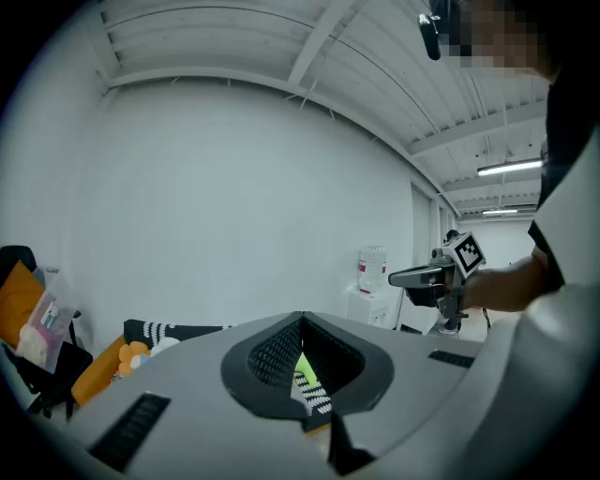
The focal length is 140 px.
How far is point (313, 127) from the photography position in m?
1.324

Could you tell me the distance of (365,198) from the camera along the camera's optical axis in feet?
5.070

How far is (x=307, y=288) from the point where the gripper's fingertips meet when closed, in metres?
1.144

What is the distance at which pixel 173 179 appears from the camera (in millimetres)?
816

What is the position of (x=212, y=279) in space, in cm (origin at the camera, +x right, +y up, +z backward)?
(-61.4, -27.6, -91.1)

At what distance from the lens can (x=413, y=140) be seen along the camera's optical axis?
5.342ft

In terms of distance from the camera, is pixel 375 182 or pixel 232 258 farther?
pixel 375 182

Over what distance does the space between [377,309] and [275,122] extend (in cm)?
204.7

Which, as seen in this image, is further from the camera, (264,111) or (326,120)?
(326,120)

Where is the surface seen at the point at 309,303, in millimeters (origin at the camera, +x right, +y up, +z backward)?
(103, -550, -1199)

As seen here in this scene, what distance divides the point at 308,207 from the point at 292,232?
27.8 cm

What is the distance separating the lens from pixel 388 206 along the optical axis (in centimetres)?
174.0

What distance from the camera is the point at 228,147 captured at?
981 mm

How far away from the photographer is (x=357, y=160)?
154.9 cm

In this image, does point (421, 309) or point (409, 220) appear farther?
point (409, 220)

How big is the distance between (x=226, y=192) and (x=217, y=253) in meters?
0.460

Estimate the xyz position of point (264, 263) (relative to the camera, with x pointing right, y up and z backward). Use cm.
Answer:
(-25.6, -17.3, -106.8)

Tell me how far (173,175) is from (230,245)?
0.707 m

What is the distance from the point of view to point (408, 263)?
6.242 ft

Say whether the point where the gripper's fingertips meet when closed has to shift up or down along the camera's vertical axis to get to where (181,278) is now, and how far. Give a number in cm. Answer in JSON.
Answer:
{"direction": "down", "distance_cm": 21.2}

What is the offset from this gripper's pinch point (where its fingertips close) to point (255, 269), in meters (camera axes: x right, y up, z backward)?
(-0.330, -0.159, -0.929)

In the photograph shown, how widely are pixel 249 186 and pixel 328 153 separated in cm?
93.7

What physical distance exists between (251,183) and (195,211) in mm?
476

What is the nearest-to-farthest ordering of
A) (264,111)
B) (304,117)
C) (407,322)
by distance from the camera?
(264,111) < (304,117) < (407,322)

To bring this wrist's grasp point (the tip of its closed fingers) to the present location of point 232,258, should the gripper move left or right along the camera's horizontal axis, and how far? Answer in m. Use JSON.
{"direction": "left", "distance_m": 0.489}

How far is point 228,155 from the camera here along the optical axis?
98.3 cm

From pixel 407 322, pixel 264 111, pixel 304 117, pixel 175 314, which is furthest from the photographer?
pixel 407 322
